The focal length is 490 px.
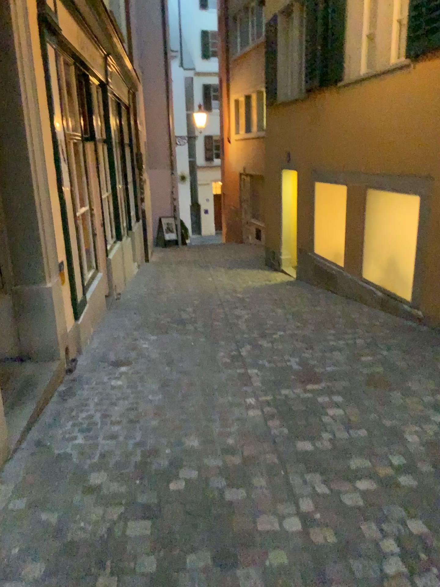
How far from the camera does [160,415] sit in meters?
3.02

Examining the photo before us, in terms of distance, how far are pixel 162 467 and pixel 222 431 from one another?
0.48 m

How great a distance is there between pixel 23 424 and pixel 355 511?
190 centimetres

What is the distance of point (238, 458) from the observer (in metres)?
2.47

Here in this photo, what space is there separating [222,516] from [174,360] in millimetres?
2118

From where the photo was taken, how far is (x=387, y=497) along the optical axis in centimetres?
219

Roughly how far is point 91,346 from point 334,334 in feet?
7.45

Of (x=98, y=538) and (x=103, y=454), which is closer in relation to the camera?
(x=98, y=538)

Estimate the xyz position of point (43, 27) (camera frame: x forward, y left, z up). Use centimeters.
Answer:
(367, 133, 196)

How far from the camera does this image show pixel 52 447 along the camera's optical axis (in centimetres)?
261

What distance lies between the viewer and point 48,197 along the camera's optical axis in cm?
369

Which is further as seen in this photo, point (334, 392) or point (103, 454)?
point (334, 392)

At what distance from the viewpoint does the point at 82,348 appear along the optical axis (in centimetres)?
438

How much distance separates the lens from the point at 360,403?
3.19m

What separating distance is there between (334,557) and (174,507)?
689mm

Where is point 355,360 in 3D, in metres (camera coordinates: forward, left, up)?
(4.01, -1.12, -0.60)

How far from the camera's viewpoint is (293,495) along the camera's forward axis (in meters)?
2.19

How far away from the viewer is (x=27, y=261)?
11.4 ft

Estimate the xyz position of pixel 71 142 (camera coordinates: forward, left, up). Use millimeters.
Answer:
(4242, 1294, 1266)

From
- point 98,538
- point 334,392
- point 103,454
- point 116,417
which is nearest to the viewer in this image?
point 98,538

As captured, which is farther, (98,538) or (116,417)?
(116,417)

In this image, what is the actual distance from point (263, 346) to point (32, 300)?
2019 millimetres

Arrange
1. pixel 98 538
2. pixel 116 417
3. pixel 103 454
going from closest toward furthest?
pixel 98 538, pixel 103 454, pixel 116 417
